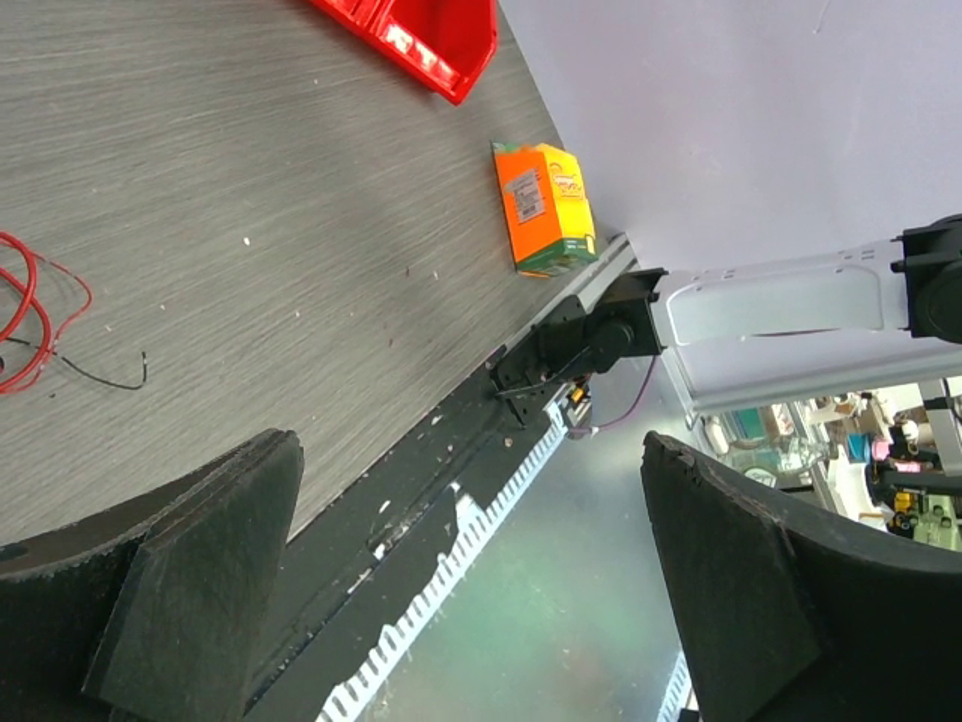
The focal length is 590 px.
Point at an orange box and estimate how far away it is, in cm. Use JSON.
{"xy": [538, 179], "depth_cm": 62.6}
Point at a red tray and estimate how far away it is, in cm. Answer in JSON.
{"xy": [448, 36], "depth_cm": 61.5}
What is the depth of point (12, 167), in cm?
32.1
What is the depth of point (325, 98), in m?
0.500
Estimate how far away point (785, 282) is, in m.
0.472
